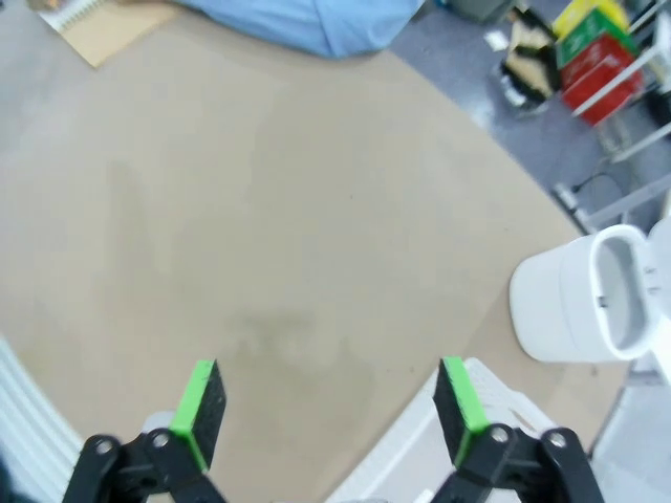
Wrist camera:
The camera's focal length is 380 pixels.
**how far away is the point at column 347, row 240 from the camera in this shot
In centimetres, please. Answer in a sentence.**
The camera sees the point at column 347, row 240 at a depth of 39.5 centimetres.

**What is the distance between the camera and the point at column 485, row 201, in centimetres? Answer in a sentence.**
The range from the camera to the point at column 485, row 201 is 43.8 centimetres.

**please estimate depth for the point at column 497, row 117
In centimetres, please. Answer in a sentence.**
The range from the camera to the point at column 497, row 117 is 159.4 centimetres.

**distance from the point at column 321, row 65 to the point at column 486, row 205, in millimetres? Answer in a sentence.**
The Euclidean distance from the point at column 321, row 65 to the point at column 486, row 205 measures 270 millimetres.

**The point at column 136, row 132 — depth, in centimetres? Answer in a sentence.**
The estimated depth of the point at column 136, row 132 from the camera is 37.7 centimetres.

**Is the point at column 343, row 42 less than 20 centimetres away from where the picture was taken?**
no

